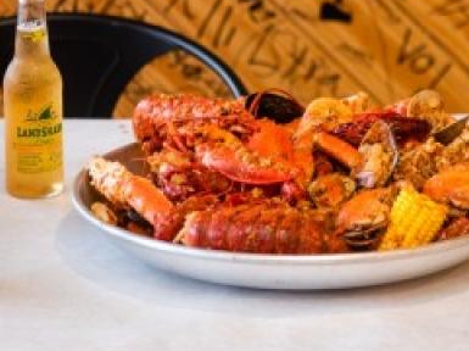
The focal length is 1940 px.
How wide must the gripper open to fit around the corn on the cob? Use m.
0.05 m
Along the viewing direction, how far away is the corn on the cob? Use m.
1.81 m
